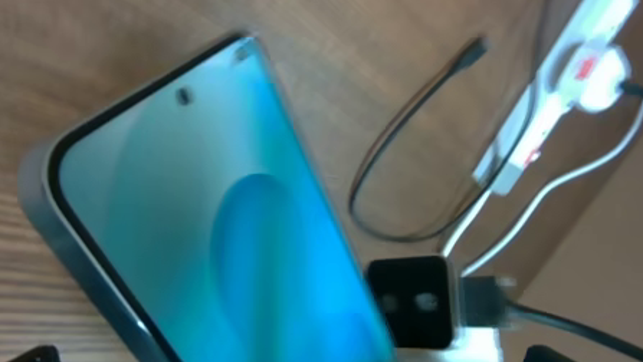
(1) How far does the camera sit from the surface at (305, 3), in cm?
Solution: 24.8 cm.
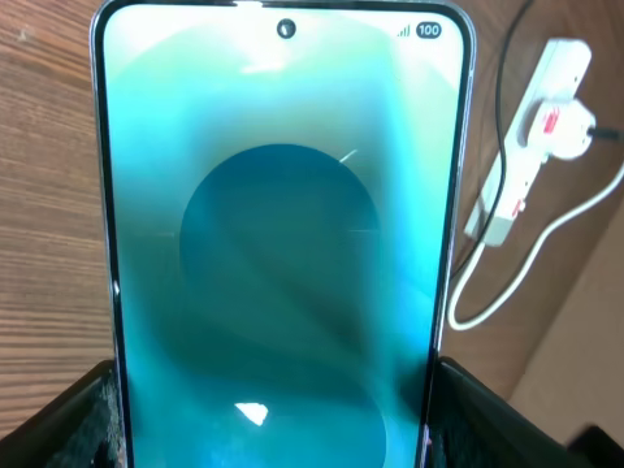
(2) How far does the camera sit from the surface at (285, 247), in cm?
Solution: 8.9 cm.
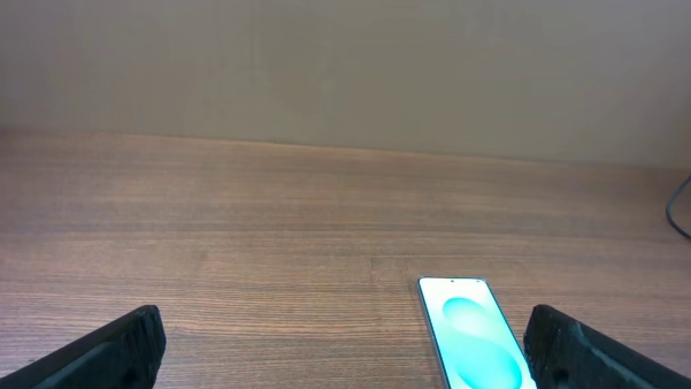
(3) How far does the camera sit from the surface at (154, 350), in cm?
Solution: 9.0 cm.
